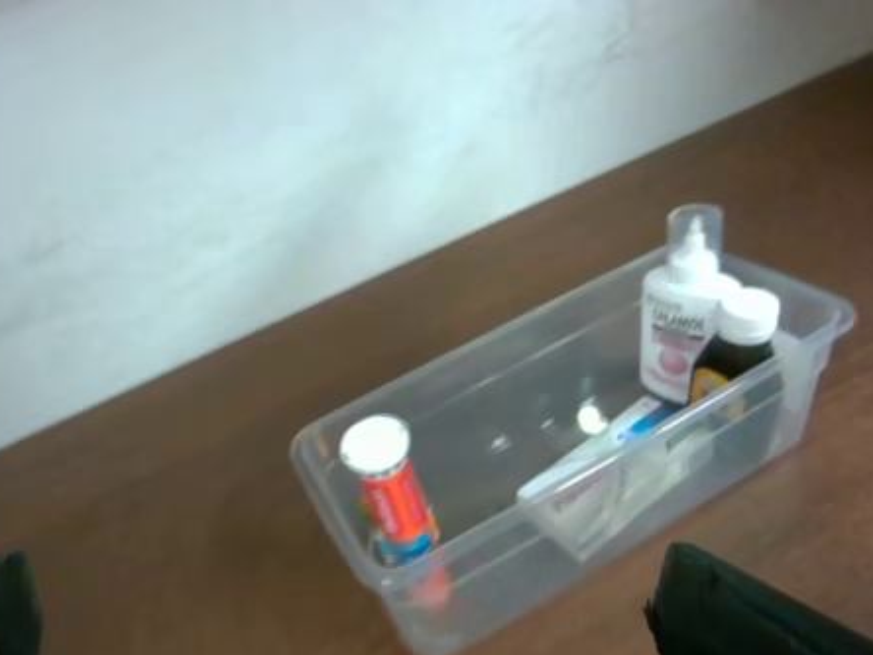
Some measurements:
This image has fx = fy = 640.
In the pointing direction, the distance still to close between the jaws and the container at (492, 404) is 31.4 centimetres.
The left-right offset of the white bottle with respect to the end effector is 21.5 centimetres right.
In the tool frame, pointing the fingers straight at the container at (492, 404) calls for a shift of 9.8 centimetres right and 15.3 centimetres down.
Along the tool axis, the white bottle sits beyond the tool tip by 31.7 centimetres.
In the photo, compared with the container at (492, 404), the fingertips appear lower.
